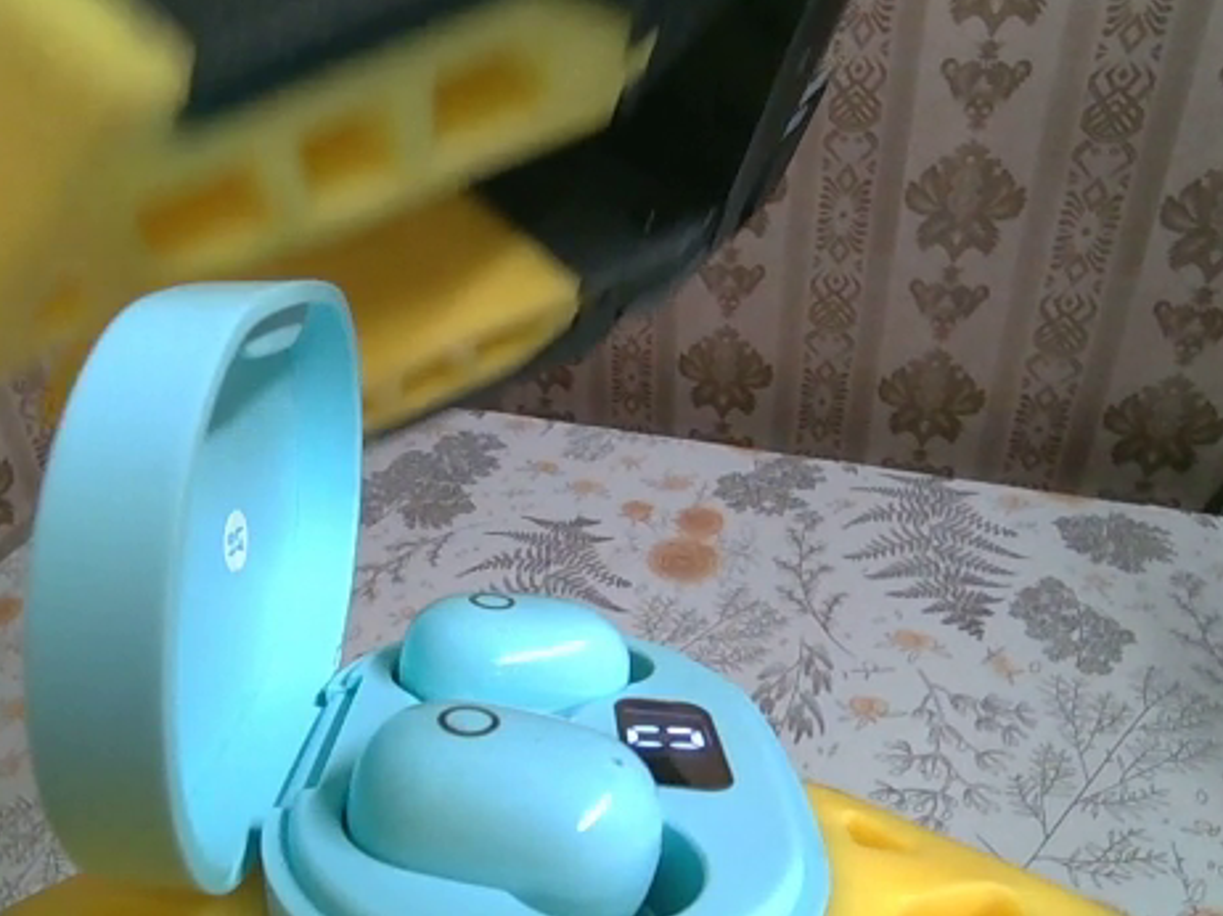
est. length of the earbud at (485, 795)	1.9 cm
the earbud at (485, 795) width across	1.0 cm
